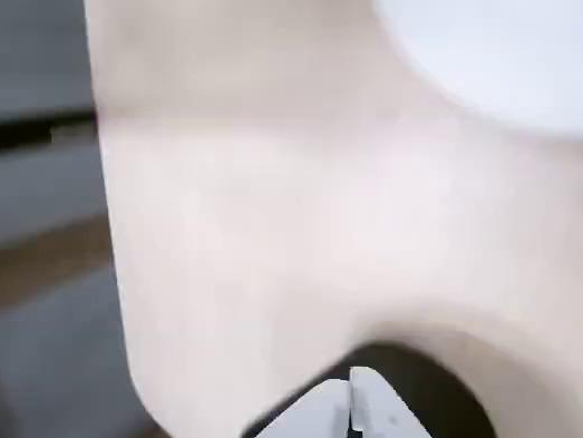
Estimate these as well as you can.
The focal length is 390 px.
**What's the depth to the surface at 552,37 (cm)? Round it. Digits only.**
15

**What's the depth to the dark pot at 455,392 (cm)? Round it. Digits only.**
21

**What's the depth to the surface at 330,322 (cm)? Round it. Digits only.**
25

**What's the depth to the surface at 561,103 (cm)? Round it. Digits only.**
15

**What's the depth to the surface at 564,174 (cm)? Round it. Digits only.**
16

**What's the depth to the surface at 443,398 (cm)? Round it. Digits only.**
20

